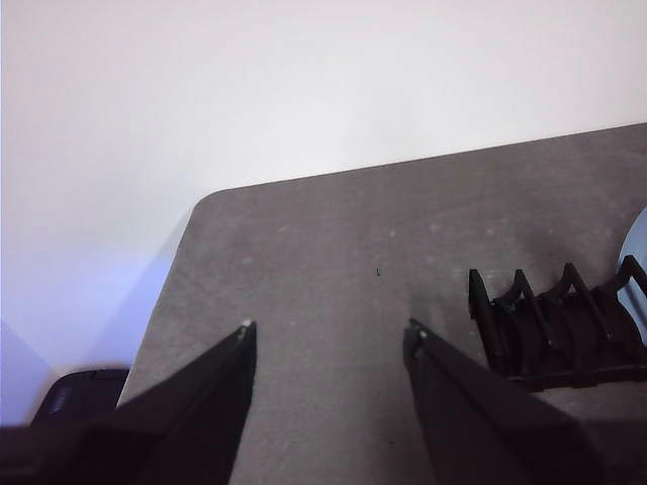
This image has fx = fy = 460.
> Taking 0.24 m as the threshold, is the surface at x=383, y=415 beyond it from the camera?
Yes.
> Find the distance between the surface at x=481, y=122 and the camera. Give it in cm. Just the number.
83.1
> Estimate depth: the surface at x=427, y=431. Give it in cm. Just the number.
11.0
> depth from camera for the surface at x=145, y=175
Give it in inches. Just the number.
35.4
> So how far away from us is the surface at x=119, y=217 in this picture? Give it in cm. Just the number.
96.3
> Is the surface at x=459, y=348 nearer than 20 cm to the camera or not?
No.
